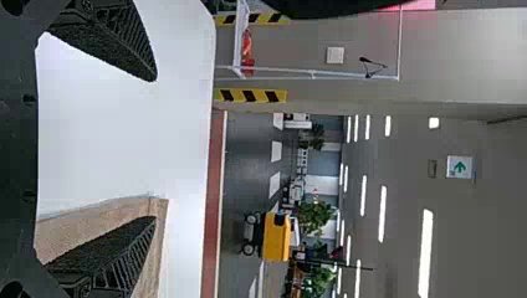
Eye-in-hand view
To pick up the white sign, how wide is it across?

My estimate is 0.23 m.

